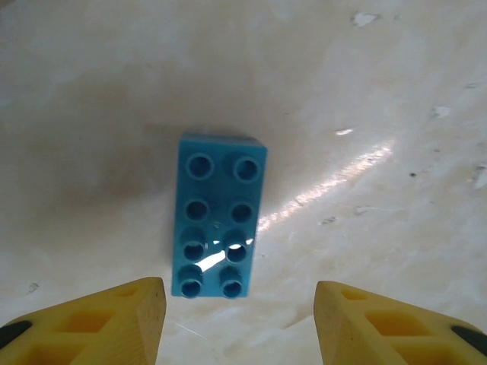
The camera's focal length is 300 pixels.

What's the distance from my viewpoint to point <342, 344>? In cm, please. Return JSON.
{"value_cm": 7.1}
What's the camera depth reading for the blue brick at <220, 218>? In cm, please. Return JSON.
{"value_cm": 11.2}
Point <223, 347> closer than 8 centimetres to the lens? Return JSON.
{"value": false}
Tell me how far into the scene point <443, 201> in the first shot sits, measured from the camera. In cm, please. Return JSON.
{"value_cm": 14.5}
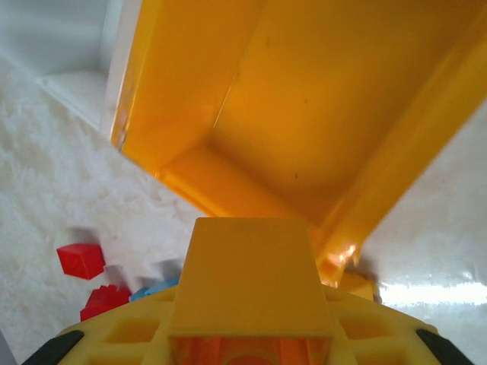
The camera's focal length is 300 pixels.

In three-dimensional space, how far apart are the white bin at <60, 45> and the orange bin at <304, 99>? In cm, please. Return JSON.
{"value_cm": 17.9}
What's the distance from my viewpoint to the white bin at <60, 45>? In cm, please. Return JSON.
{"value_cm": 21.3}
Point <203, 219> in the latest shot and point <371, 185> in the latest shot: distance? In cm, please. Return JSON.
{"value_cm": 5.7}
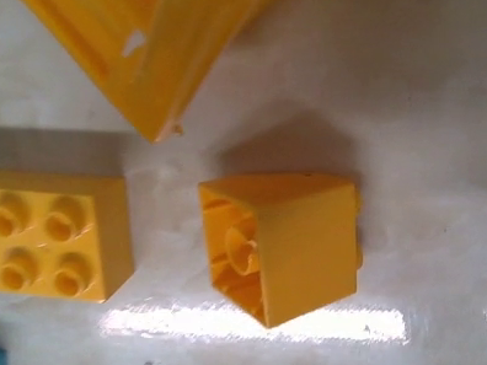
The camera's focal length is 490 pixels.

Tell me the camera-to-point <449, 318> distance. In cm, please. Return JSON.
{"value_cm": 13.5}
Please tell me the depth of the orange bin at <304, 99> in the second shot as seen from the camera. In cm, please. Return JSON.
{"value_cm": 17.6}
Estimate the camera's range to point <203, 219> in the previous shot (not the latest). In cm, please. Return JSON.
{"value_cm": 9.2}
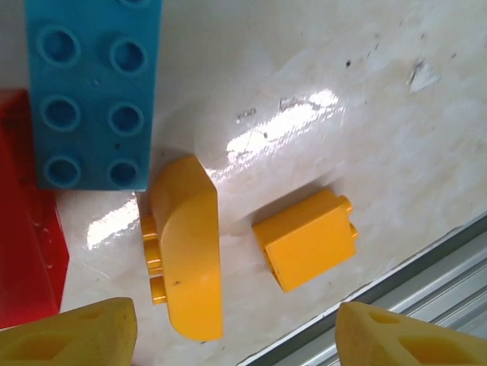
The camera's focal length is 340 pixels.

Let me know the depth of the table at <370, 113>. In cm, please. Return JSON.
{"value_cm": 14.6}
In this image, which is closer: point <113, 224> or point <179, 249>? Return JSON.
{"value": "point <179, 249>"}
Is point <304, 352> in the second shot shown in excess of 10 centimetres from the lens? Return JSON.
{"value": false}
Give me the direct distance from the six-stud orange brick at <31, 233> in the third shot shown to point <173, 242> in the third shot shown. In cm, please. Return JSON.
{"value_cm": 3.9}
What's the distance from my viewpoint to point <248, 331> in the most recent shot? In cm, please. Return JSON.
{"value_cm": 17.7}
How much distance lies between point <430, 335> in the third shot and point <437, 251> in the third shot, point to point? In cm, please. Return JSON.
{"value_cm": 2.8}
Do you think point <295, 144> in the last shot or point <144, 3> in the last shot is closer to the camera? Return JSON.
{"value": "point <144, 3> in the last shot"}
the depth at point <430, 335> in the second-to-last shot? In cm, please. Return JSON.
{"value_cm": 13.8}
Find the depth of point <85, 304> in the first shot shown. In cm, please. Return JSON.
{"value_cm": 7.2}
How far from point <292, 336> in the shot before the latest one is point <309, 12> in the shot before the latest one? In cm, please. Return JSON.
{"value_cm": 9.4}
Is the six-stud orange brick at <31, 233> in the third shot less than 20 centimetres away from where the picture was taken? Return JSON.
{"value": true}
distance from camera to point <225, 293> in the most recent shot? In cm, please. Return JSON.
{"value_cm": 16.1}
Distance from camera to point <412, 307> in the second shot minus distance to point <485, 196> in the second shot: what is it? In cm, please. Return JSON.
{"value_cm": 3.3}
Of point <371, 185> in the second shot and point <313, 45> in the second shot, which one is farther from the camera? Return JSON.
{"value": "point <313, 45> in the second shot"}
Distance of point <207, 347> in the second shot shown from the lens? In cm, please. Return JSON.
{"value_cm": 6.8}
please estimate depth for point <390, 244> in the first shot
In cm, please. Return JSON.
{"value_cm": 14.8}
